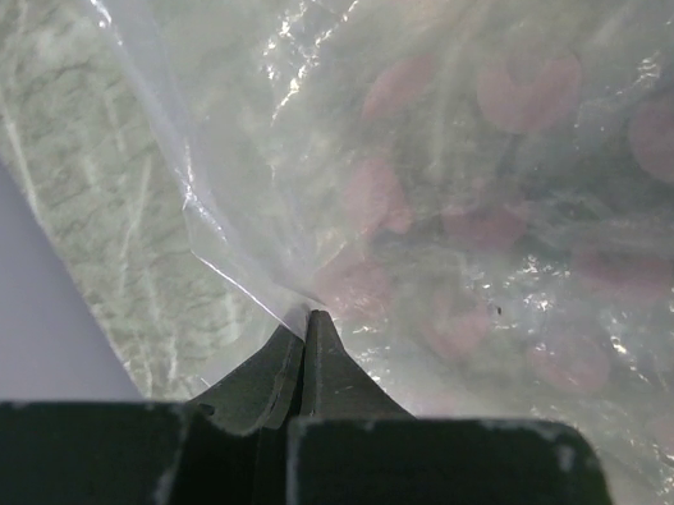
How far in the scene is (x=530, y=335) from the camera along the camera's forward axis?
0.571ft

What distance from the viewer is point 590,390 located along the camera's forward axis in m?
0.173

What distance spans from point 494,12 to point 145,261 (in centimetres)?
19.3

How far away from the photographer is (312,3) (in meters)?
0.153

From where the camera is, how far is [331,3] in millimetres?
151

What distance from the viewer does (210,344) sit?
25.7 centimetres

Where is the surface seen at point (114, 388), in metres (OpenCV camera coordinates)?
(-0.147, 0.090, 0.327)

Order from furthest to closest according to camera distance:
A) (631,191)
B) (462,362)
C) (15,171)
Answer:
(15,171)
(462,362)
(631,191)

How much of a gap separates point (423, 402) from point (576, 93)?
13.4 centimetres

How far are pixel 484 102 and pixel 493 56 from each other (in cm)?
1.3

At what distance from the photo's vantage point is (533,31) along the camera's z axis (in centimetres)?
13.1

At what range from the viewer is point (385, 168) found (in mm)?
167

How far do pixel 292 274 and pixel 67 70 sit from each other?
5.12 inches

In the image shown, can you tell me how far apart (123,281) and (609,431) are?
235 millimetres

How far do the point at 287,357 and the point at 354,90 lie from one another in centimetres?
9.4

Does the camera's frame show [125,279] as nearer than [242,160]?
No

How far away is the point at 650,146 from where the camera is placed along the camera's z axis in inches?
5.14

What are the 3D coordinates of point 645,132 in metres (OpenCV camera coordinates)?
(0.080, -0.031, 0.130)

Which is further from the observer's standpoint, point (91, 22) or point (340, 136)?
point (91, 22)

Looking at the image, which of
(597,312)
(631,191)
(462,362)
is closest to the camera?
(631,191)

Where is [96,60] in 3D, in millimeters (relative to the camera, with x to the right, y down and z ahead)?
(-98, -78, 203)

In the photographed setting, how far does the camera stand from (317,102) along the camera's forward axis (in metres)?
0.167

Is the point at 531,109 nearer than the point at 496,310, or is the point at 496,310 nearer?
the point at 531,109
